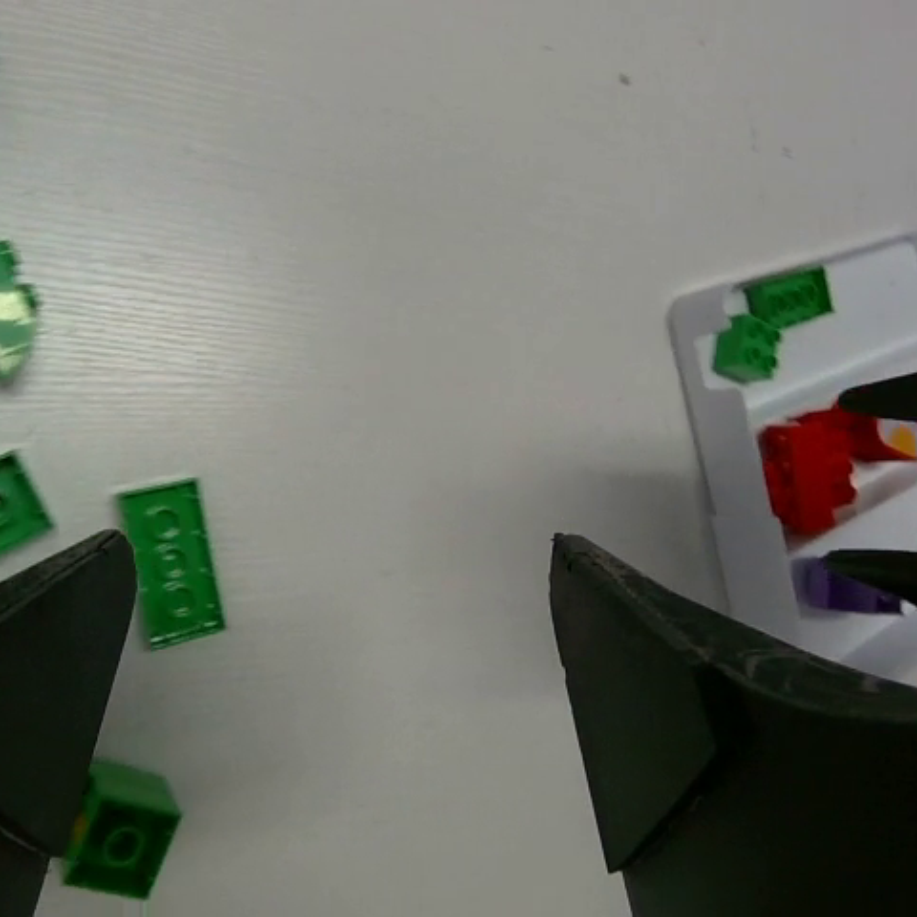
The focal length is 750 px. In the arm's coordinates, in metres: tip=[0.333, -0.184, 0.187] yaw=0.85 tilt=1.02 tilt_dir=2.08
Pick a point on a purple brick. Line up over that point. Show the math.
Purple brick: pixel (828, 591)
Going straight down, the gripper lands at: (155, 527)
Error right in the image: about 0.402 m
Error up in the image: about -0.045 m
Image right, in the arm's axes = (cos(yaw), sin(yaw)) = (cos(0.85), sin(0.85)) = (0.660, 0.751)
Image up, in the arm's axes = (-sin(yaw), cos(yaw)) = (-0.751, 0.660)
Move = error right * image right + error up * image up = 0.402 * (0.660, 0.751) + (-0.045) * (-0.751, 0.660) = (0.299, 0.272) m
New position = tip + move = (0.333, -0.184) + (0.299, 0.272) = (0.632, 0.088) m
Length of the move = sqrt(0.299^2 + 0.272^2) = 0.404 m
Lined up already (within 0.02 m)? 0.404 >= 0.02, so no
